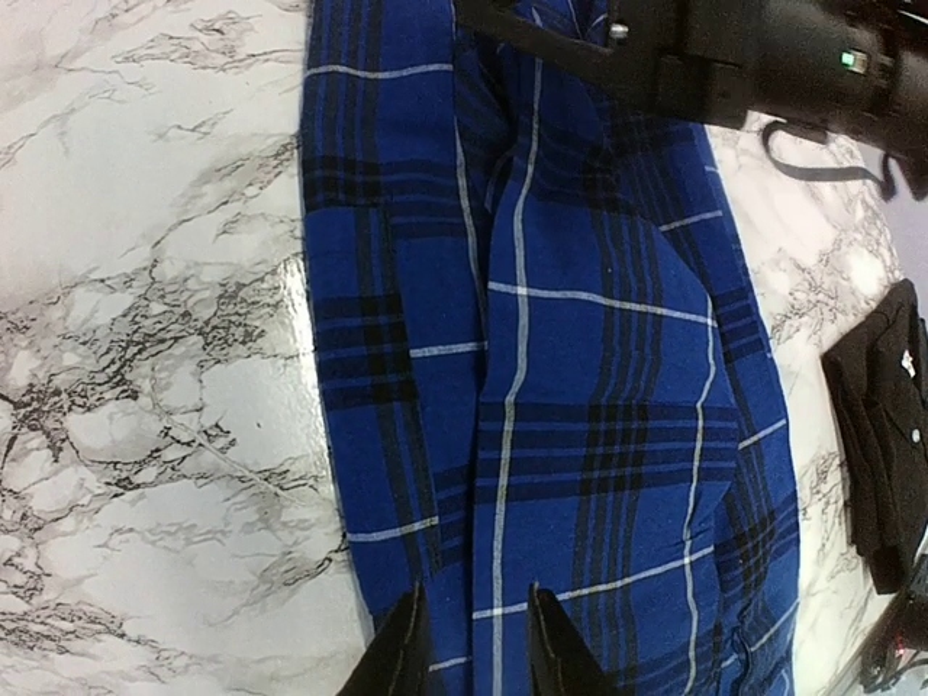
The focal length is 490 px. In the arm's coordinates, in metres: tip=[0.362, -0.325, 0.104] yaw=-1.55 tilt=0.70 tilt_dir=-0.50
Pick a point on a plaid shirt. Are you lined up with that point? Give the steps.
Plaid shirt: at (553, 398)
Spot straight below the gripper: (393, 541)
Error right in the picture ≈ 0.060 m
Error up in the picture ≈ 0.052 m
Picture right, in the arm's axes = (cos(yaw), sin(yaw)) = (cos(-1.55), sin(-1.55)) = (0.021, -1.000)
Picture up, in the arm's axes = (-sin(yaw), cos(yaw)) = (1.000, 0.021)
Move = error right × picture right + error up × picture up = 0.060 × (0.021, -1.000) + 0.052 × (1.000, 0.021) = (0.053, -0.059) m
New position = tip + move = (0.362, -0.325) + (0.053, -0.059) = (0.415, -0.384) m
Length of the move = √(0.053² + (-0.059)²) = 0.079 m
Lined up (within 0.02 m)? 0.079 ≥ 0.02, so no
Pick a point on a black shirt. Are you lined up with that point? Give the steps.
Black shirt: at (877, 366)
Spot straight below the gripper: (393, 541)
Error right in the picture ≈ 0.384 m
Error up in the picture ≈ 0.074 m
Picture right, in the arm's axes = (cos(yaw), sin(yaw)) = (cos(-1.55), sin(-1.55)) = (0.021, -1.000)
Picture up, in the arm's axes = (-sin(yaw), cos(yaw)) = (1.000, 0.021)
Move = error right × picture right + error up × picture up = 0.384 × (0.021, -1.000) + 0.074 × (1.000, 0.021) = (0.082, -0.382) m
New position = tip + move = (0.362, -0.325) + (0.082, -0.382) = (0.444, -0.707) m
Length of the move = √(0.082² + (-0.382)²) = 0.391 m
Lined up (within 0.02 m)? 0.391 ≥ 0.02, so no
